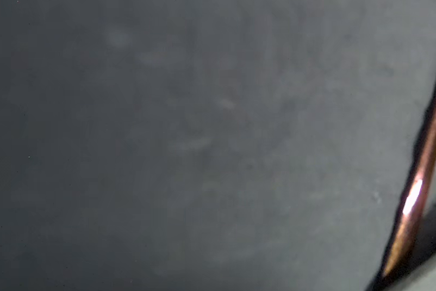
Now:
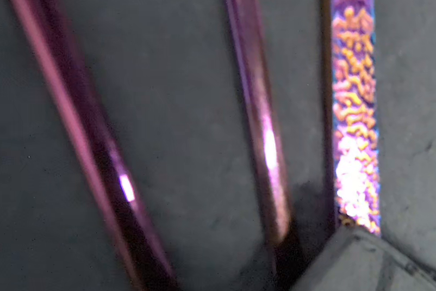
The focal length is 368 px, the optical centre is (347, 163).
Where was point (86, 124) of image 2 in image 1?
out of view
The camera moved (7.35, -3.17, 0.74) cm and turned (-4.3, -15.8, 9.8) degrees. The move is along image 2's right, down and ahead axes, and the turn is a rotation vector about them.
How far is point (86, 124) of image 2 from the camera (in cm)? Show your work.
Same point in image 1: out of view, so can't triangulate
Depth ≈ 5.4 cm
